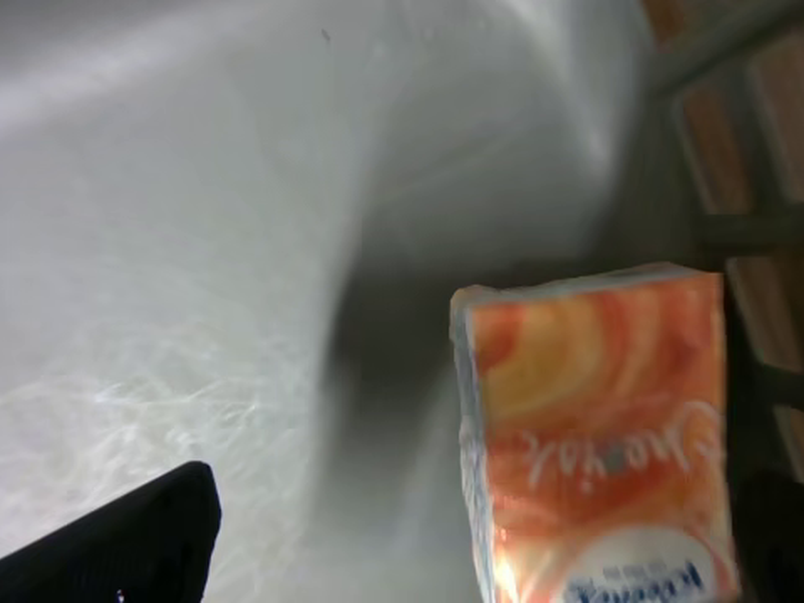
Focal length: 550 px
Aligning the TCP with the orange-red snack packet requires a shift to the right.
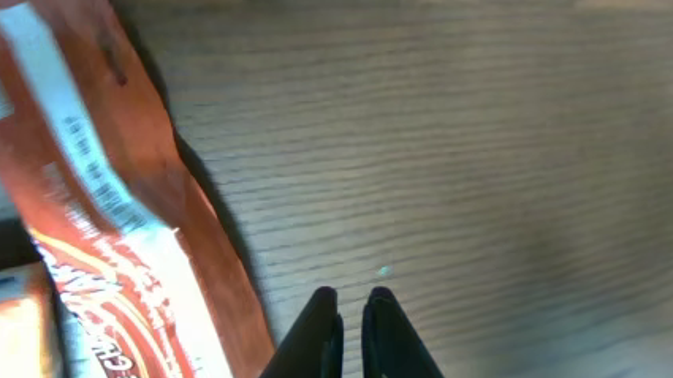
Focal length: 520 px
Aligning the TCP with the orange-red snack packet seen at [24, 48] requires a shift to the left.
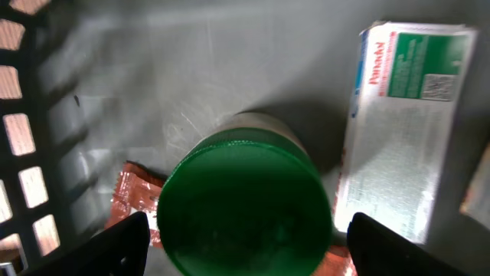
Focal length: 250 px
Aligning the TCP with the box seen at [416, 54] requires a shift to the right.
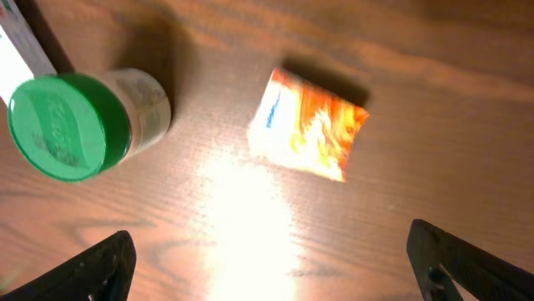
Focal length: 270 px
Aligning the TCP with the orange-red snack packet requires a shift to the right.
